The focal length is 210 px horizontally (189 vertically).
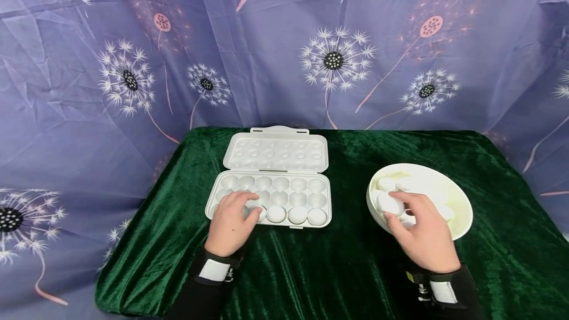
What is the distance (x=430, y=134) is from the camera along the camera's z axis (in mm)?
684

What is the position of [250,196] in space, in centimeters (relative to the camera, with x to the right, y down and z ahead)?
(-6.7, 8.6, 44.4)

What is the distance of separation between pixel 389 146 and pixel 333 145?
17.0 cm

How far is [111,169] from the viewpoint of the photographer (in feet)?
1.435

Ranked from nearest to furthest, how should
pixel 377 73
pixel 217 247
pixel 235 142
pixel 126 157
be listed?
pixel 217 247, pixel 126 157, pixel 377 73, pixel 235 142

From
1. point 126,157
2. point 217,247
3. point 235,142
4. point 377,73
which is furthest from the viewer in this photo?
point 235,142

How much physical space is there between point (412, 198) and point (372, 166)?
26.6 centimetres

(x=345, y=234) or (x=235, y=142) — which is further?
(x=235, y=142)

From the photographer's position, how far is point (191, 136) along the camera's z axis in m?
0.743

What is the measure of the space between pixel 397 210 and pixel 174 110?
67.0cm

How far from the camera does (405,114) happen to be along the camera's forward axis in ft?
2.079

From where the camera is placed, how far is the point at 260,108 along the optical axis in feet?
2.190

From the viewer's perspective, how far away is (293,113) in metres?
0.680

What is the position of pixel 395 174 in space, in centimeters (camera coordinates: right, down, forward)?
(28.6, 4.0, 53.1)

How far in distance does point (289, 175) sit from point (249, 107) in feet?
0.919

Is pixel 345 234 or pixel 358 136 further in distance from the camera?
pixel 358 136

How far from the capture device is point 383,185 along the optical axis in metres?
0.521

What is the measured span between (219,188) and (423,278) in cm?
47.1

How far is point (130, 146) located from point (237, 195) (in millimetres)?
286

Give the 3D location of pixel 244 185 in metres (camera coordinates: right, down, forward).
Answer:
(-0.103, 0.079, 0.578)

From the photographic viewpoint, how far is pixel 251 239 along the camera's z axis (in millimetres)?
497

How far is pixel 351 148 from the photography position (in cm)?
66.7

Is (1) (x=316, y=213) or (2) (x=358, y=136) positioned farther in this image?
(2) (x=358, y=136)
